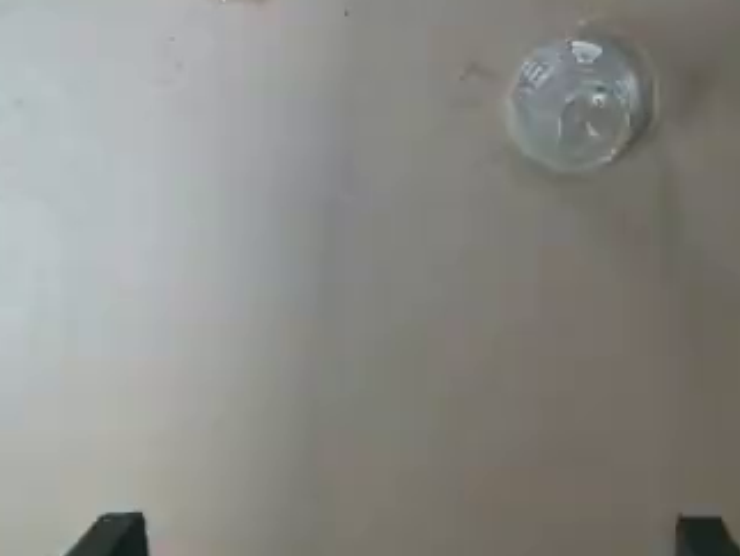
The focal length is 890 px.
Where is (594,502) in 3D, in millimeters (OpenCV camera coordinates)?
(158, 157, 624)

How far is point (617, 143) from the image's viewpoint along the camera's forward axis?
21.95 inches

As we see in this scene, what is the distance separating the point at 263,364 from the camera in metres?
0.632

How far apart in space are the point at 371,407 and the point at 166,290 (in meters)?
0.161

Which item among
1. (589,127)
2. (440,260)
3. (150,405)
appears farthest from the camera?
(150,405)

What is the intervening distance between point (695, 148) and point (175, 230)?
1.144 feet

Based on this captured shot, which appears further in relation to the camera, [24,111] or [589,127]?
[24,111]

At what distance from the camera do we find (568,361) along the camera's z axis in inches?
23.64

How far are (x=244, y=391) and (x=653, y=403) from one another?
28.2 cm

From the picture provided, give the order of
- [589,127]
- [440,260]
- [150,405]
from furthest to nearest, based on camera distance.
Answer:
1. [150,405]
2. [440,260]
3. [589,127]

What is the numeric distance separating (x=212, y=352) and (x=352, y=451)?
11.9 cm

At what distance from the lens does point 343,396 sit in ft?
2.067

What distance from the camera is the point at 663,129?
1.810 feet

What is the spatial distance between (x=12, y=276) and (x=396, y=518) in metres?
0.315

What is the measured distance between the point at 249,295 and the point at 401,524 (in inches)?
7.74

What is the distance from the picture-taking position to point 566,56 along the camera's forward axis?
0.549 m

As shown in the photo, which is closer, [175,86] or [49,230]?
[175,86]

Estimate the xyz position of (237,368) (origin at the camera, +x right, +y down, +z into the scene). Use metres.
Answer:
(-0.089, 0.062, 0.636)

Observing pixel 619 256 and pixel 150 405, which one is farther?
pixel 150 405

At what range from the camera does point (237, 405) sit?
0.643 metres

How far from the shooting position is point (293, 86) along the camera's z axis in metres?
0.580

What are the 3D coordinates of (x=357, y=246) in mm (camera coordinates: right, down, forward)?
(-7, -22, 601)

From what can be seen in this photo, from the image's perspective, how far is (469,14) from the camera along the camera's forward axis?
55.1 centimetres
